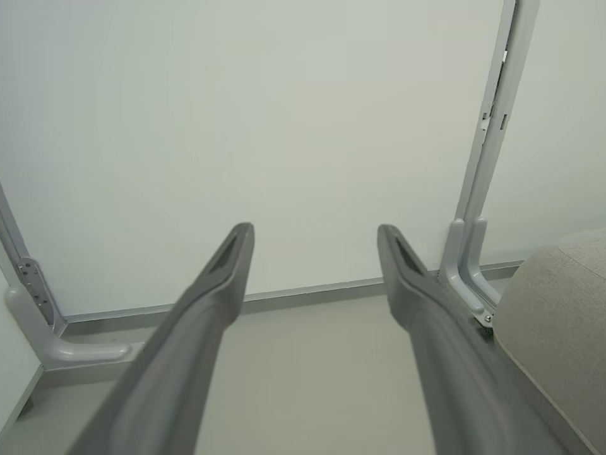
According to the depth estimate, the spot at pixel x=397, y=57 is 55 cm from the camera.
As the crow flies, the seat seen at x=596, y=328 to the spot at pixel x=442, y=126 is 43 cm.
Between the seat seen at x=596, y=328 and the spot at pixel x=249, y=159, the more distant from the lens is the spot at pixel x=249, y=159.
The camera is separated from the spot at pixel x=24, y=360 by 50 cm.
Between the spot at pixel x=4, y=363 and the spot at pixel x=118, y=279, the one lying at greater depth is the spot at pixel x=118, y=279.
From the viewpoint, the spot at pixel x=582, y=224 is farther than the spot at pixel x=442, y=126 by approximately 21 cm.
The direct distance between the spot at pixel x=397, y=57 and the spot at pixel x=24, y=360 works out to 82 cm.
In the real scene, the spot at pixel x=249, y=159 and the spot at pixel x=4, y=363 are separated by 50 cm, point to point.
